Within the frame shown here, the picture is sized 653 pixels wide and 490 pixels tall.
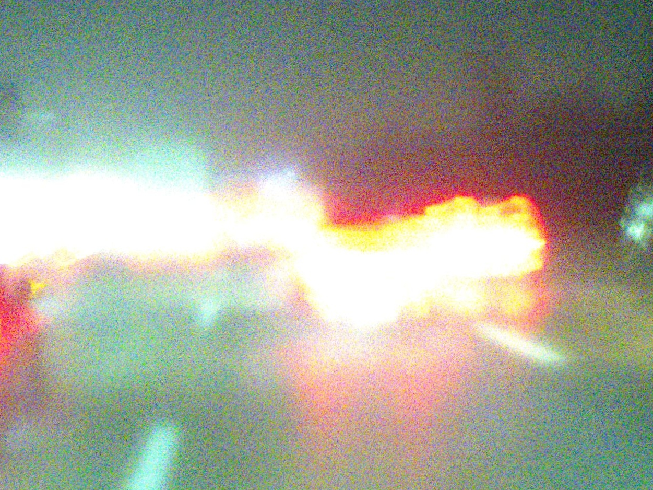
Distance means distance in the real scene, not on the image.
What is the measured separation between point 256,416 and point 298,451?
1.77 meters

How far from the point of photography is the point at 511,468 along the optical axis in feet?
36.1

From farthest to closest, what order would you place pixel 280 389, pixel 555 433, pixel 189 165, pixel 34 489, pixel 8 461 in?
pixel 189 165
pixel 280 389
pixel 555 433
pixel 8 461
pixel 34 489

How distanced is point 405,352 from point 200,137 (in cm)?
4362

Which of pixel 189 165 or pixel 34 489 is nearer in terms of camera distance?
pixel 34 489

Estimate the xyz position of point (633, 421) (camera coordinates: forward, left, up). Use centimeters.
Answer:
(1343, -231, -132)

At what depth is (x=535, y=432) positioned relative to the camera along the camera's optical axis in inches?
496

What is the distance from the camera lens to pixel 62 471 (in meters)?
10.6

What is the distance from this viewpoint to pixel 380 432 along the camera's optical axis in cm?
1218

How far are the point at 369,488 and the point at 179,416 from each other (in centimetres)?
370

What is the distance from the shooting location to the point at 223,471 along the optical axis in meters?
10.5

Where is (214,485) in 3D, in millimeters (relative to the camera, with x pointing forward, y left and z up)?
(10030, 631, -1340)

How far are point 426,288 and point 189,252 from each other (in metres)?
43.0

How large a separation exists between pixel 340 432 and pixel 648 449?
7.18 feet

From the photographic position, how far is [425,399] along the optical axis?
14.8 m

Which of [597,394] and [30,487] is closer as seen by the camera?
[30,487]

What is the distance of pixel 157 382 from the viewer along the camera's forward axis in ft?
52.6

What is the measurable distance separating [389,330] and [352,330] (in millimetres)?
424

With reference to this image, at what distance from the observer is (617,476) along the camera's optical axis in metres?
10.4

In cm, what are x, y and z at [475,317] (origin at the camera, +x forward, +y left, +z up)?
(2041, -170, -82)

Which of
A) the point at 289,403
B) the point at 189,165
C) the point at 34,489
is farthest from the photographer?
the point at 189,165

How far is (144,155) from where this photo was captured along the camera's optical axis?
62.6 metres
